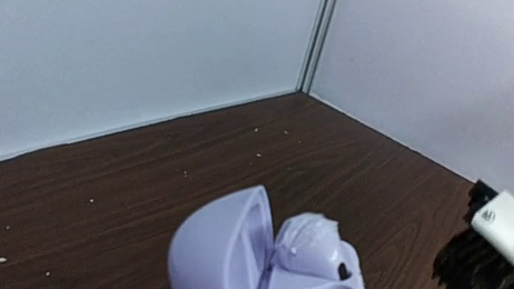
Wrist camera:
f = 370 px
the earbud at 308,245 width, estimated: 1.4 cm
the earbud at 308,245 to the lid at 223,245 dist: 2.0 cm
